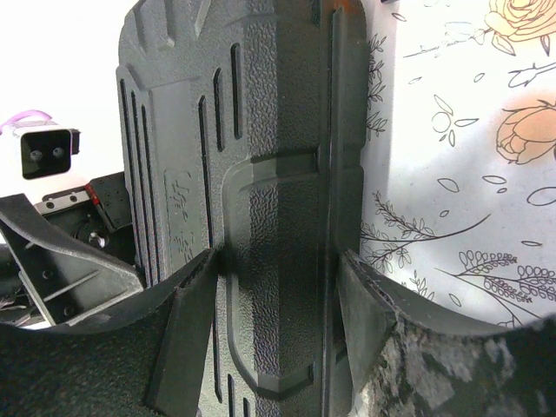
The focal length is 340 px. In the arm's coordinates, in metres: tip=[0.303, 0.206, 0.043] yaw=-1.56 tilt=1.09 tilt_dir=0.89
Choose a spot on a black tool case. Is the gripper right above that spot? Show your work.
Black tool case: pixel (244, 91)
Spot straight below the gripper: (279, 254)
Gap right in the picture ≈ 0.009 m, ignoring height (the point only appears left of the landing spot because of the viewpoint)
Gap up in the picture ≈ 0.066 m
Picture right, in the arm's axes = (cos(yaw), sin(yaw)) = (cos(-1.56), sin(-1.56)) = (0.011, -1.000)
Picture up, in the arm's axes = (-sin(yaw), cos(yaw)) = (1.000, 0.011)
Move = gap right × picture right + gap up × picture up = 0.009 × (0.011, -1.000) + 0.066 × (1.000, 0.011) = (0.066, -0.008) m
Target = tip + move = (0.303, 0.206) + (0.066, -0.008) = (0.369, 0.198) m
Distance to move = √(0.066² + (-0.008)²) = 0.066 m
Lined up (within 0.02 m)? 0.066 ≥ 0.02, so no
